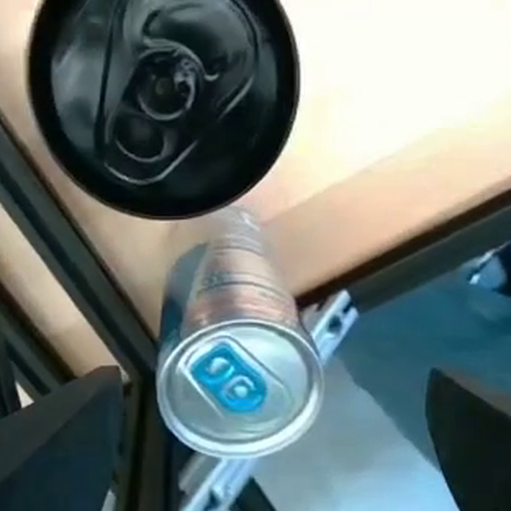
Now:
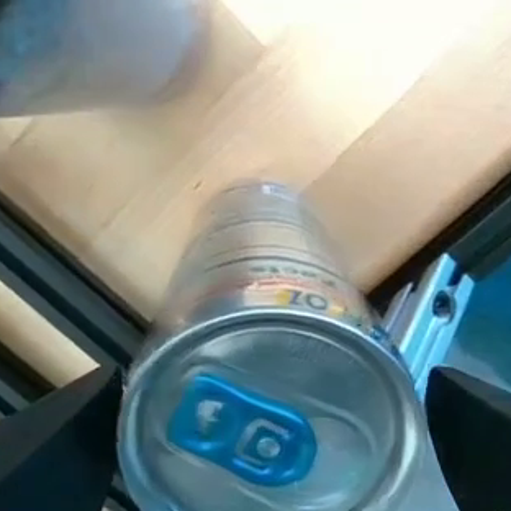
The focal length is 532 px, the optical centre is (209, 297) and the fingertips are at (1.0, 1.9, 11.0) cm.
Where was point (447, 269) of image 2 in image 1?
[344, 300]
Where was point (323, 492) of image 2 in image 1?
[260, 420]
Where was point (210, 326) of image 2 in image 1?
[227, 324]
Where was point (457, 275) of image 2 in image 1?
[348, 306]
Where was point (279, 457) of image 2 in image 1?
[244, 398]
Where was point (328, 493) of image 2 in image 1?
[263, 422]
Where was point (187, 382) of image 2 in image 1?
[212, 346]
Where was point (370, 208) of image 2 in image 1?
[304, 246]
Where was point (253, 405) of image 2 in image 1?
[240, 365]
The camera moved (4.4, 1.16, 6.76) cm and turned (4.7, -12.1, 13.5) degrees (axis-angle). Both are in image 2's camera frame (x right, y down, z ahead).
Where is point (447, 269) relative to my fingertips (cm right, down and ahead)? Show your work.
Match in image 1: (344, 300)
Lens distortion: small
Corrected for the turn = (344, 300) rotated by (-4.7, 12.1, -13.5) degrees = (474, 297)
Disparity in y = 297 - 269 = 28 px
Pixels from centre = 297 - 297 = 0 px
Depth = (focal length * move down - pixels from centre * move ahead) / disparity = (532 * 1.16 - 0 * 6.76) / 28 = (617.12 - 0) / 28 = 617.12 / 28 = 22.0 cm
Right of the camera = (x - centre x) * depth / focal length = (447 - 209) * 22.0 / 532 = 9.8 cm
Down from the camera = (y - centre y) * depth / focal length = (269 - 297) * 22.0 / 532 = -1.2 cm
Offset = (right, down, depth) - fingertips = (9.8, -1.2, 22.0) - (1.0, 1.9, 11.0) = (8.8, -3.1, 11.0) cm
Between the fingers? no
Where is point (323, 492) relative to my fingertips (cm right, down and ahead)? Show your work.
Match in image 1: (260, 420)
Lens distortion: small
Corrected for the turn = (260, 420) rotated by (-4.7, 12.1, -13.5) degrees = (414, 444)
Disparity in x = 414 - 323 = 91 px
Pixels from centre = 414 - 209 = 205 px
Depth = (focal length * move right - pixels from centre * move ahead) / disparity = (532 * 4.4 - 205 * 6.76) / 91 = (2340.8 - 1385.8) / 91 = 955 / 91 = 10.5 cm
Right of the camera = (x - centre x) * depth / focal length = (323 - 209) * 10.5 / 532 = 2.2 cm
Down from the camera = (y - centre y) * depth / focal length = (492 - 297) * 10.5 / 532 = 3.8 cm
Offset = (right, down, depth) - fingertips = (2.2, 3.8, 10.5) - (1.0, 1.9, 11.0) = (1.2, 1.9, -0.5) cm
Between the fingers? maybe
